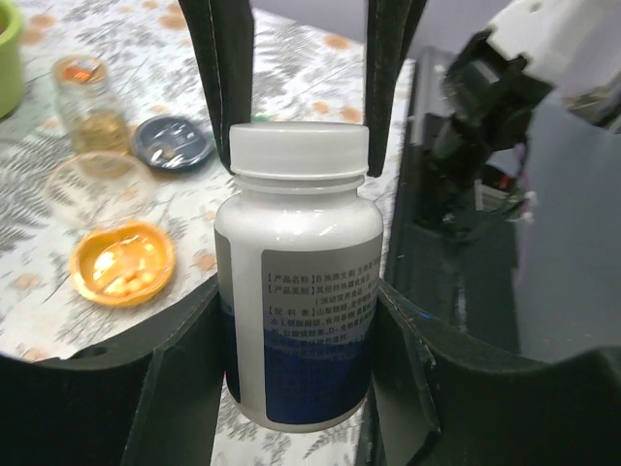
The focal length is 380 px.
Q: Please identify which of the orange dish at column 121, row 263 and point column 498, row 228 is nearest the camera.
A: The orange dish at column 121, row 263 is closest.
